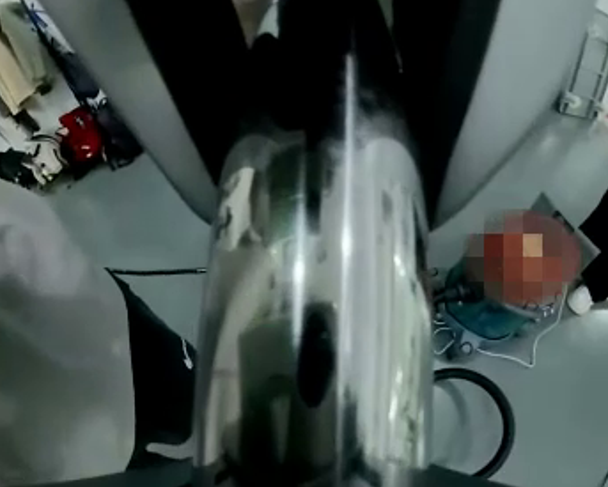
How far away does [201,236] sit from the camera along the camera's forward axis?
4.335 feet

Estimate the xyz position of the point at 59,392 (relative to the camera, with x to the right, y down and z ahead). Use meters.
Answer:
(-1.164, 0.623, 0.855)

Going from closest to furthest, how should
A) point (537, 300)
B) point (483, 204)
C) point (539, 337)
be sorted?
1. point (537, 300)
2. point (539, 337)
3. point (483, 204)

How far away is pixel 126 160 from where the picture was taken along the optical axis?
1887 millimetres

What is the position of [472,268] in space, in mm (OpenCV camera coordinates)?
(477, 51, 697)

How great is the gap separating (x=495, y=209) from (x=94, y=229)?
2.330 metres

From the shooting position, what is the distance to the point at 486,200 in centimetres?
132.2

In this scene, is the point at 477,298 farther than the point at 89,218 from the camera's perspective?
No

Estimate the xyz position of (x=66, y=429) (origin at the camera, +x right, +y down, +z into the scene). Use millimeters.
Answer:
(-1065, 746, 747)

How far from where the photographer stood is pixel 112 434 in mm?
744

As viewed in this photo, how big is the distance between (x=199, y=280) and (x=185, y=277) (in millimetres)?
83

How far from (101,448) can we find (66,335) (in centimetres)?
63.5

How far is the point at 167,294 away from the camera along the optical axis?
112.4cm

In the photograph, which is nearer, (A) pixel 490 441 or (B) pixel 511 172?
(A) pixel 490 441

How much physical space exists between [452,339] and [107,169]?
99.75 inches

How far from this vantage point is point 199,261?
1225 mm

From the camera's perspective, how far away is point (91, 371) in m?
0.918

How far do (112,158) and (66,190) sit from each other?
1.718 feet

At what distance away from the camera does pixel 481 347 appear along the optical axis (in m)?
0.850

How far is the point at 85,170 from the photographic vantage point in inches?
76.75

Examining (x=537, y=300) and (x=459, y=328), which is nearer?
(x=537, y=300)

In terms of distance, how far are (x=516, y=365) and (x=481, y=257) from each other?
53.4 centimetres

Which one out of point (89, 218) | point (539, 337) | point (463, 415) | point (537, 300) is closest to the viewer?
point (537, 300)
